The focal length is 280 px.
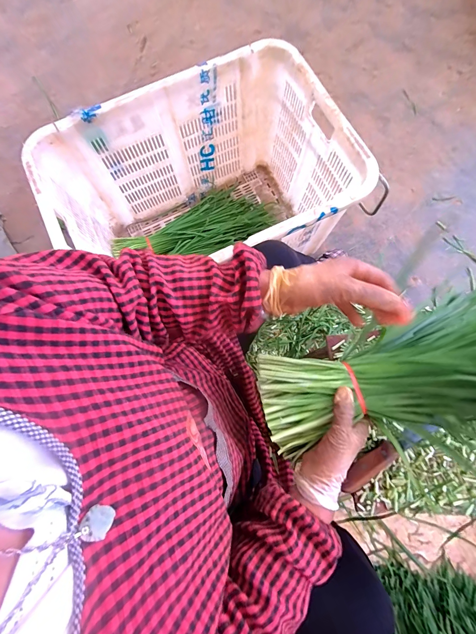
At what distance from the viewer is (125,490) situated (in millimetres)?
222

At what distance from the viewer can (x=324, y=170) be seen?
2.390 feet

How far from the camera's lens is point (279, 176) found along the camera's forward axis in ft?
3.07

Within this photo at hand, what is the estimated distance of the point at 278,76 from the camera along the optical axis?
0.71 meters

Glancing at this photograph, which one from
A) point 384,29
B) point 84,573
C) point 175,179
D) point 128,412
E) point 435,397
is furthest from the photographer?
point 384,29

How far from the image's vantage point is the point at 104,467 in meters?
0.21

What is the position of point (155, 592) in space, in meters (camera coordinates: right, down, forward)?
(-0.061, 0.204, 0.208)

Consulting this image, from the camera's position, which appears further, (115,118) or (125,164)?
(125,164)

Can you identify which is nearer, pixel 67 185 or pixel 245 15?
pixel 67 185

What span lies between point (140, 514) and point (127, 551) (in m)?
0.02

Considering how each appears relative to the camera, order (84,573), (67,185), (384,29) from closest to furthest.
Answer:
(84,573) → (67,185) → (384,29)

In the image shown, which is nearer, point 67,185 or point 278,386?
point 278,386

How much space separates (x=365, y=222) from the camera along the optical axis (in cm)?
92.4

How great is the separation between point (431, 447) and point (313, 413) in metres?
0.27

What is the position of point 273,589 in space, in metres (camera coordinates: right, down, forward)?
(0.036, 0.281, 0.291)

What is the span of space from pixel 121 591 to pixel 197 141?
92.6 cm

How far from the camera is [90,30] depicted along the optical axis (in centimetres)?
102.1

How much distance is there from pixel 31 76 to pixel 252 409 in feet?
4.41

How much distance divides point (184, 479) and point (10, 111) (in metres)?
1.36

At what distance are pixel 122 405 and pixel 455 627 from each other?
0.83 m

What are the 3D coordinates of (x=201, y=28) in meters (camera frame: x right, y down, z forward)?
(-0.141, -1.133, 1.105)

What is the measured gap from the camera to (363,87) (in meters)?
1.01

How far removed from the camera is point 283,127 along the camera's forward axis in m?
0.80
